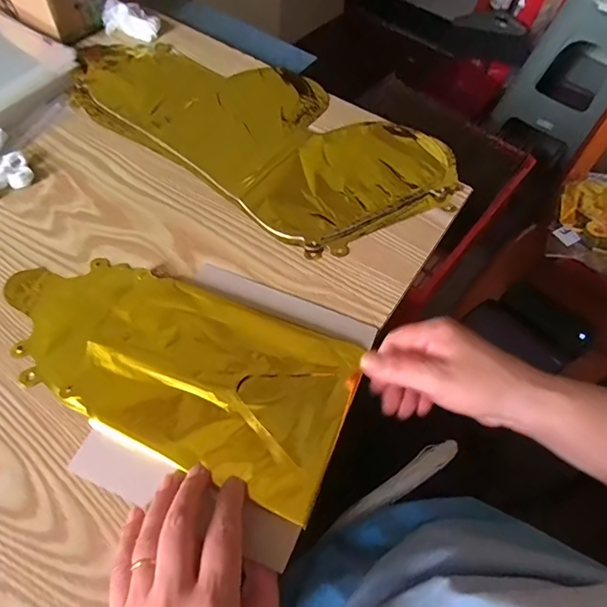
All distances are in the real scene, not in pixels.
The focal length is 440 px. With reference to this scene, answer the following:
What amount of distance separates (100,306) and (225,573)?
233mm

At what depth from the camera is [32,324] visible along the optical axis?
0.36 metres

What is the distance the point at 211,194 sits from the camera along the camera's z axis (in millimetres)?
442

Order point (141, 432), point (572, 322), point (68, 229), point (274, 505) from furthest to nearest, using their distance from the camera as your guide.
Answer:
point (572, 322), point (68, 229), point (141, 432), point (274, 505)

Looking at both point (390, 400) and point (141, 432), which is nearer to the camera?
point (141, 432)

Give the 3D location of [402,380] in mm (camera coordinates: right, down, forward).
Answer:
(70, 54, 313)

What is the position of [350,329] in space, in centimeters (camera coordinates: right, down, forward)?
(3.9, 2.2, 37.0)

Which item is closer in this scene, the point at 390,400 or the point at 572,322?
the point at 390,400

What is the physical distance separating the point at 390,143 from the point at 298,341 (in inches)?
10.43

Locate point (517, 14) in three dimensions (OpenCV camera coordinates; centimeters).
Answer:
(78.9, -106.4, 163.4)

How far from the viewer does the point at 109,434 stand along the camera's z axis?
12.33 inches

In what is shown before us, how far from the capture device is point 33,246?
1.310ft

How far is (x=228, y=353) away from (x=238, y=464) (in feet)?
0.28

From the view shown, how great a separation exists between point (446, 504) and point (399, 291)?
213 millimetres

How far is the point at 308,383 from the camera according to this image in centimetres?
33.7

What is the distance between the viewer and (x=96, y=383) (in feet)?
1.09

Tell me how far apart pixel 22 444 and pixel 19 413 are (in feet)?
0.08

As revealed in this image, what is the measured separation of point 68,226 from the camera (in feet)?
1.36

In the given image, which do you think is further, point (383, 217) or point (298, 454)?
point (383, 217)

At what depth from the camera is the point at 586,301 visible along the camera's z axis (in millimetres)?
774

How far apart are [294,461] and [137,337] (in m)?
0.16

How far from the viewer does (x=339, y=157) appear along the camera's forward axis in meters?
0.47

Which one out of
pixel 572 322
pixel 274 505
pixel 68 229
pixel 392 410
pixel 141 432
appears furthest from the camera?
pixel 572 322
